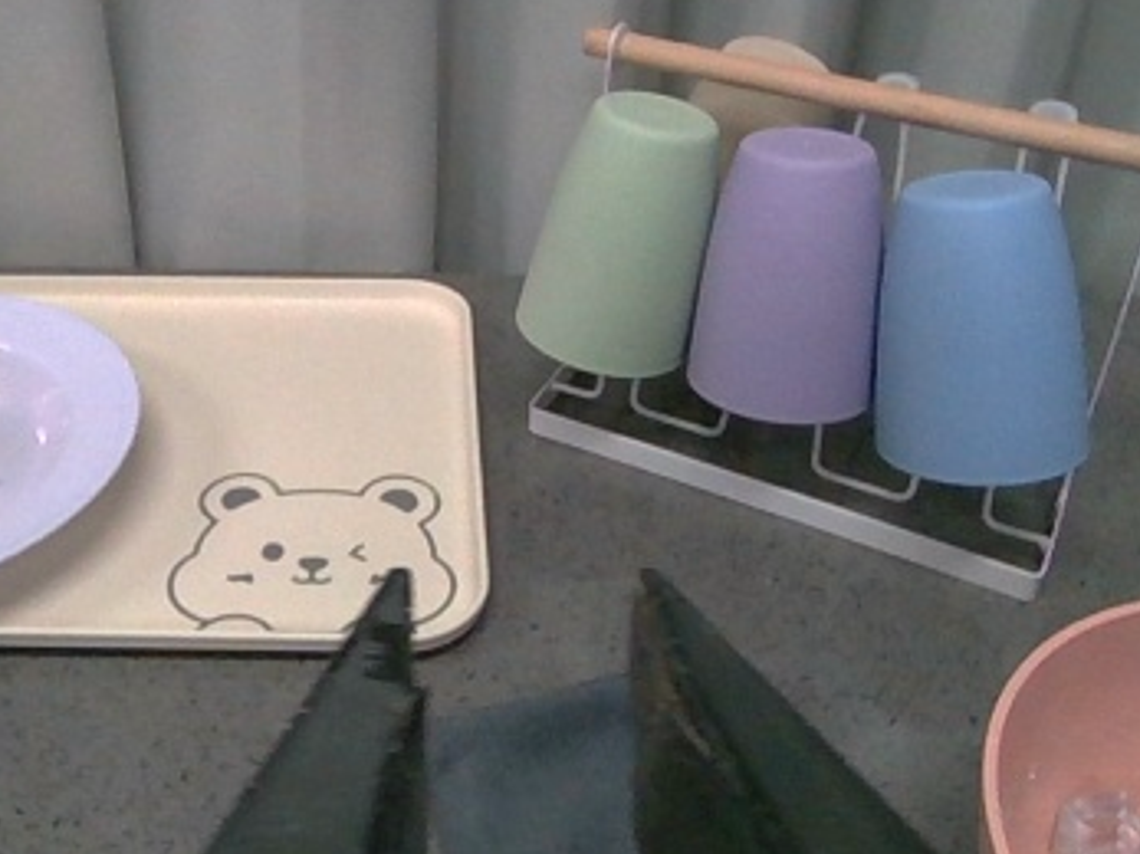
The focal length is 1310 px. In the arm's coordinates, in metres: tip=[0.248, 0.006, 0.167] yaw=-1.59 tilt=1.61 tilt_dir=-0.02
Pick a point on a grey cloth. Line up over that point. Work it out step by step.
Grey cloth: at (533, 852)
Where the gripper would land: below the image
Error right in the image ≈ 0.033 m
Error up in the image ≈ 0.211 m
Image right, in the arm's axes = (cos(yaw), sin(yaw)) = (cos(-1.59), sin(-1.59)) = (-0.019, -1.000)
Image up, in the arm's axes = (-sin(yaw), cos(yaw)) = (1.000, -0.019)
Move = error right * image right + error up * image up = 0.033 * (-0.019, -1.000) + 0.211 * (1.000, -0.019) = (0.210, -0.037) m
Target = tip + move = (0.248, 0.006) + (0.210, -0.037) = (0.458, -0.031) m
Length of the move = sqrt(0.210^2 + (-0.037)^2) = 0.213 m
Already lined up (within 0.02 m)? 0.213 >= 0.02, so no
